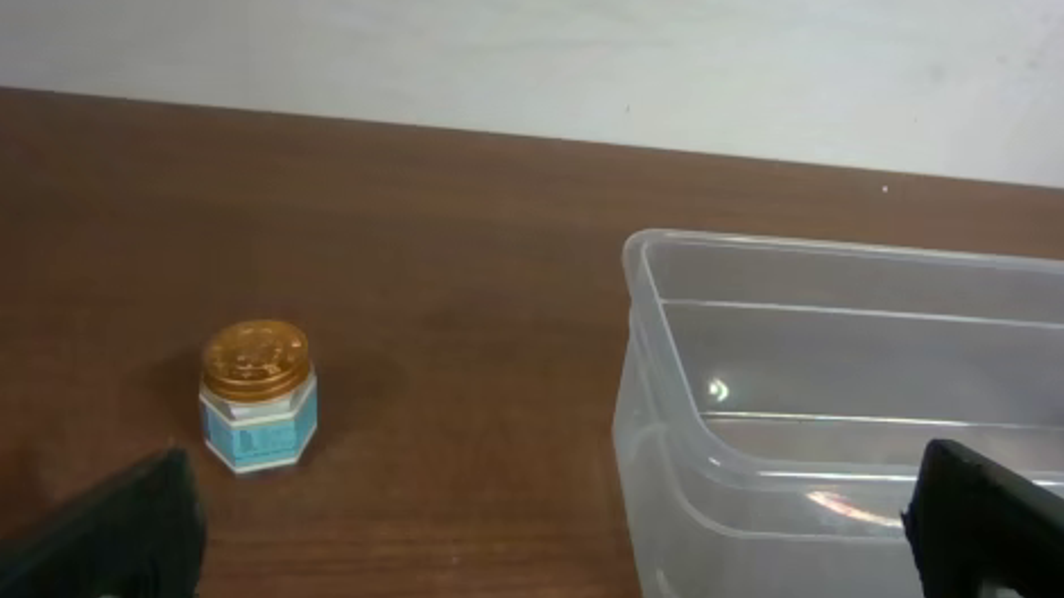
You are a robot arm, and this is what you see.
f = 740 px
**Gust hitting the jar on its centre-facing side: would it move right or left in the photo?
(a) left (b) right**
(a)

**After spinning the image a full circle, would the jar lie right or left of centre?
(a) right (b) left**
(b)

